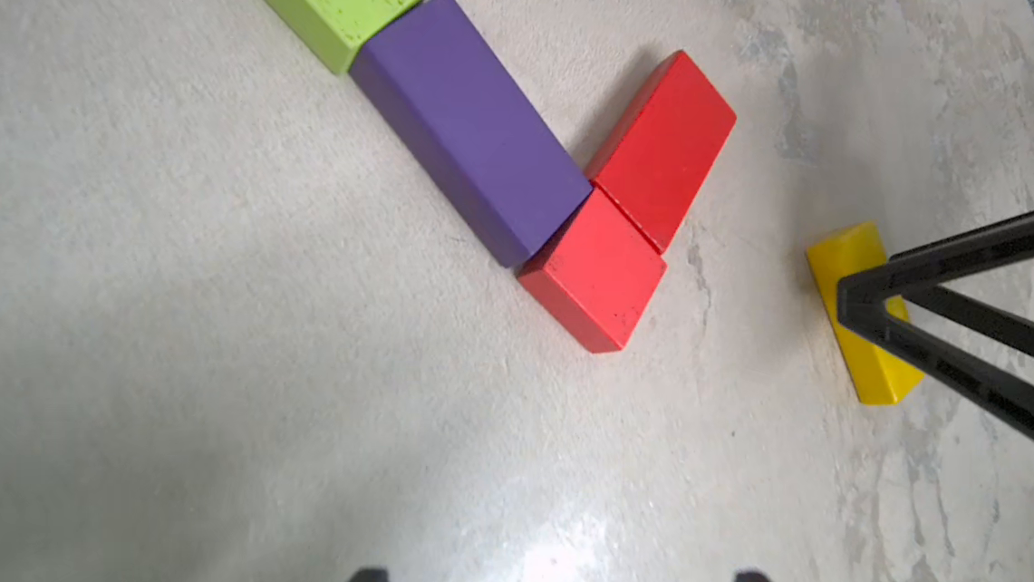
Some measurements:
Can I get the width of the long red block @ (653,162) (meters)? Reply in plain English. The estimated width of the long red block @ (653,162) is 0.032 m.
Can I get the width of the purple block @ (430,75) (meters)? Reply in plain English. The estimated width of the purple block @ (430,75) is 0.031 m.
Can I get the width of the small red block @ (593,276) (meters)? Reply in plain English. The estimated width of the small red block @ (593,276) is 0.032 m.
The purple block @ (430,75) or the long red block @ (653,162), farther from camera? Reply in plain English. As for the purple block @ (430,75) and the long red block @ (653,162), the farther away is the long red block.
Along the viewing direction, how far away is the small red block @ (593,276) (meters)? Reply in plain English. The small red block @ (593,276) lies at roughly 0.159 m from the camera.
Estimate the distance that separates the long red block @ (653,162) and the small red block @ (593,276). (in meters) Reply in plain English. As the crow flies, the long red block @ (653,162) to the small red block @ (593,276) is 0.042 m.
